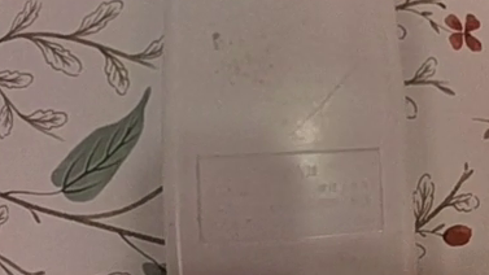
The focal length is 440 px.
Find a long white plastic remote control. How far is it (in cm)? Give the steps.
Position in the image: (289, 200)
Endpoints: (164, 151), (403, 142)
Size in pixels = sqrt((403 - 164)^2 + (151 - 142)^2) = 239 px
Real size: about 5.0 cm
Distance from the camera = focal length * real size / size in pixels = 440 * 5.0 / 239 = 9.2 cm
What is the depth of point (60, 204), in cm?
9.9
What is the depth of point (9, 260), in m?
0.094
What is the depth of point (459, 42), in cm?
11.8
